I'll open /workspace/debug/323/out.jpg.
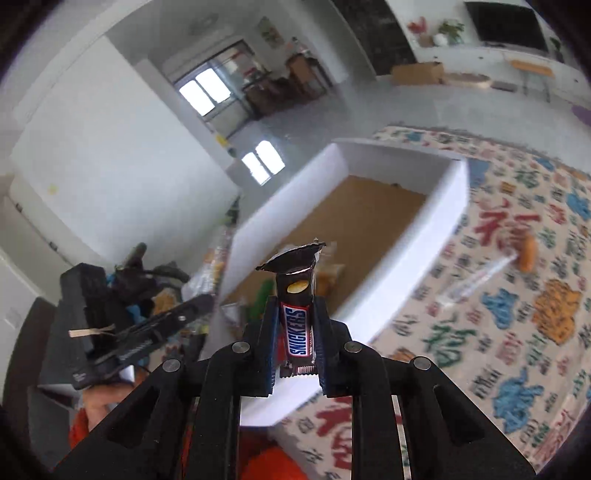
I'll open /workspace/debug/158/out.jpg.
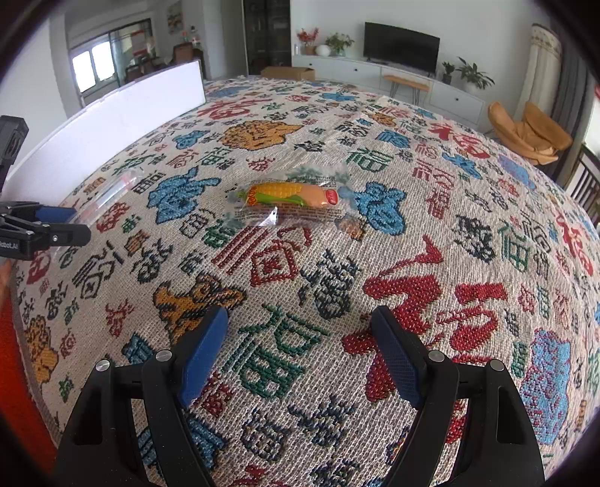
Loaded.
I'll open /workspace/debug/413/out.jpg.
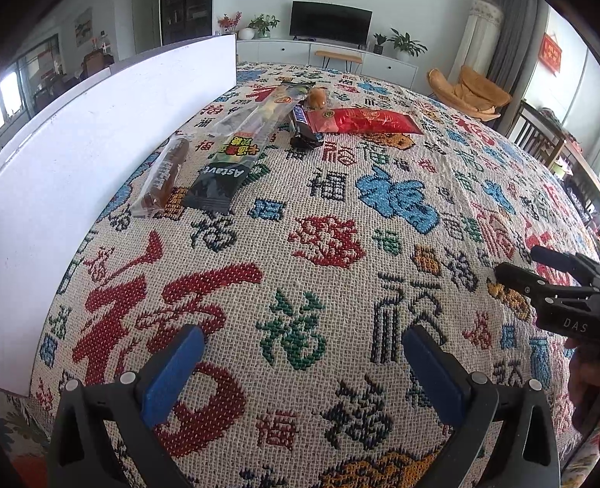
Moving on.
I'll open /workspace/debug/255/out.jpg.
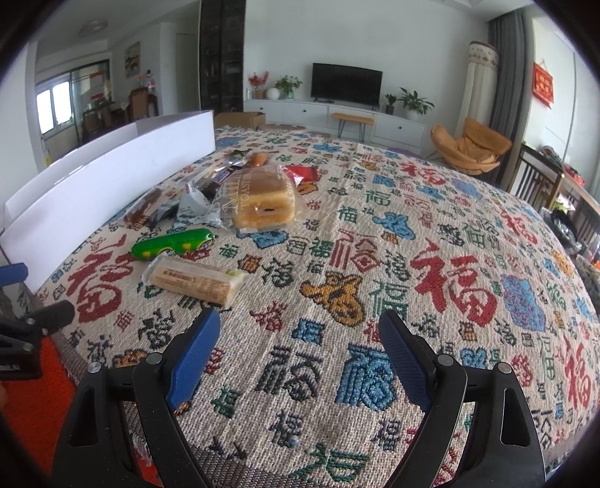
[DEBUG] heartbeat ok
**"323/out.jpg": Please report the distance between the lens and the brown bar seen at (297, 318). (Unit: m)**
About 0.110 m.

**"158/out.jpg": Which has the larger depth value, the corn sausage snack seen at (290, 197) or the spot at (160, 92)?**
The spot at (160, 92).

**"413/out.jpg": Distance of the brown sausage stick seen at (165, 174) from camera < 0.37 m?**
Yes.

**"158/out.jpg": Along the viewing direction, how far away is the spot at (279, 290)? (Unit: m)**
About 0.129 m.

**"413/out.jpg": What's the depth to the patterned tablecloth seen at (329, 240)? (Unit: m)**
About 0.152 m.

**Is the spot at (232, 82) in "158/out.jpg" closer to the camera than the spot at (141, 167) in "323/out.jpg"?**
Yes.

